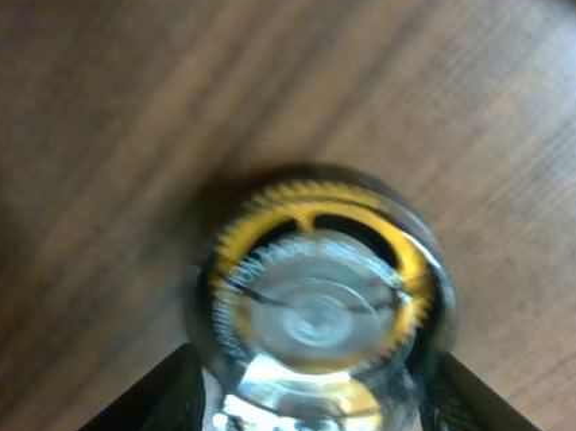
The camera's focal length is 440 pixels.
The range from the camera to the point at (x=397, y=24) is 0.07 m.
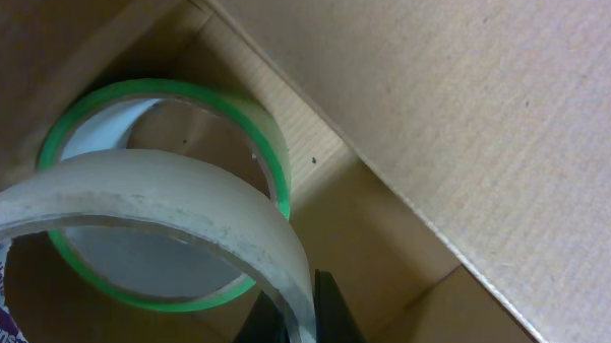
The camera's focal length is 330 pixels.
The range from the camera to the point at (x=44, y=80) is 0.09 m.
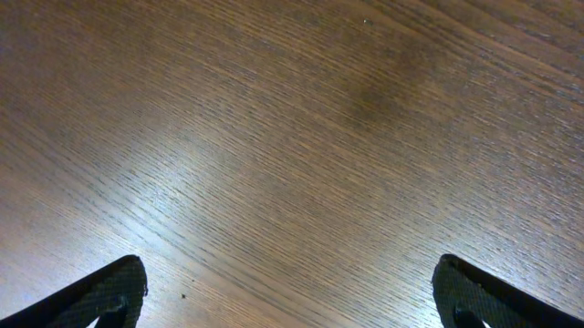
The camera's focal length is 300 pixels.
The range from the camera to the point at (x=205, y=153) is 0.15 m.
